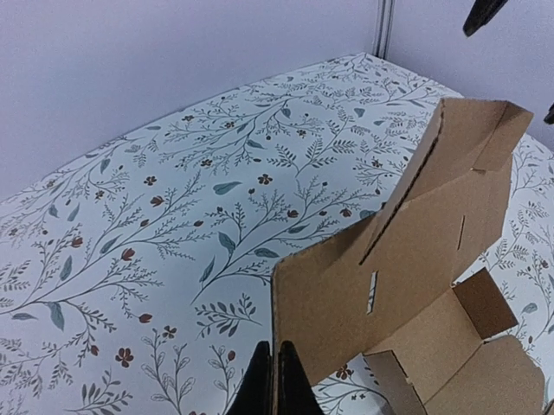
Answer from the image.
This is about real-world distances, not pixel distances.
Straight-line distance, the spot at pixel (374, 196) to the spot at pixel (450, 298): 6 in.
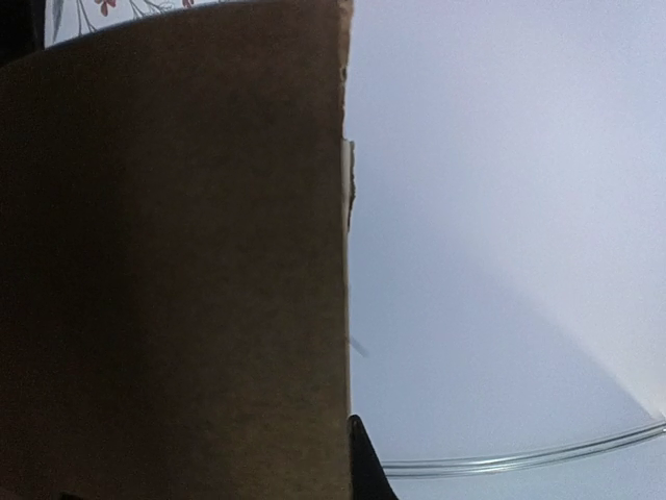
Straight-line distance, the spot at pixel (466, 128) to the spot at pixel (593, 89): 10 in.
